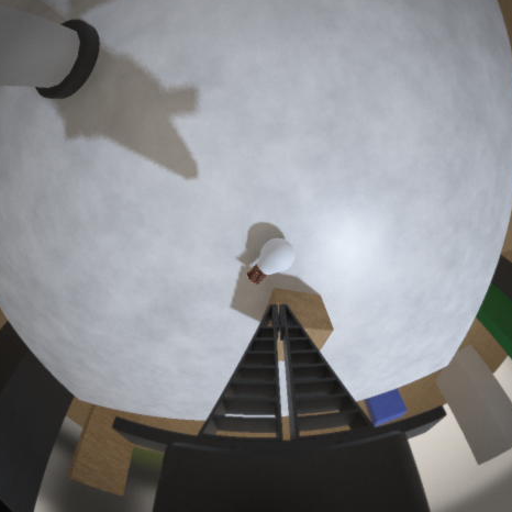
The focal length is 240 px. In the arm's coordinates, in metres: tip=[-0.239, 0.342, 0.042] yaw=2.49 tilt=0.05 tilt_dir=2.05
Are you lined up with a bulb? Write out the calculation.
Bulb: at (271, 259)
Going straight down, the gripper lands at: (268, 245)
Gap right in the picture ≈ 0.003 m
Gap up in the picture ≈ -0.009 m
Picture right, in the arm's axes = (cos(yaw), sin(yaw)) = (cos(2.49), sin(2.49)) = (-0.795, 0.606)
Picture up, in the arm's axes = (-sin(yaw), cos(yaw)) = (-0.606, -0.795)
Move = gap right × picture right + gap up × picture up = 0.003 × (-0.795, 0.606) + (-0.009) × (-0.606, -0.795) = (0.003, 0.009) m
New position = tip + move = (-0.239, 0.342) + (0.003, 0.009) = (-0.236, 0.351) m
Length of the move = √(0.003² + 0.009²) = 0.009 m
Lined up (within 0.02 m)? 0.009 < 0.02, so yes
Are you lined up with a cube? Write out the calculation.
Cube: at (305, 313)
Going straight down, the gripper lands at: (268, 245)
Gap right in the picture ≈ 0.040 m
Gap up in the picture ≈ -0.072 m
Picture right, in the arm's axes = (cos(yaw), sin(yaw)) = (cos(2.49), sin(2.49)) = (-0.795, 0.606)
Picture up, in the arm's axes = (-sin(yaw), cos(yaw)) = (-0.606, -0.795)
Move = gap right × picture right + gap up × picture up = 0.040 × (-0.795, 0.606) + (-0.072) × (-0.606, -0.795) = (0.012, 0.081) m
New position = tip + move = (-0.239, 0.342) + (0.012, 0.081) = (-0.227, 0.423) m
Length of the move = √(0.012² + 0.081²) = 0.082 m
Lined up (within 0.02 m)? 0.082 ≥ 0.02, so no
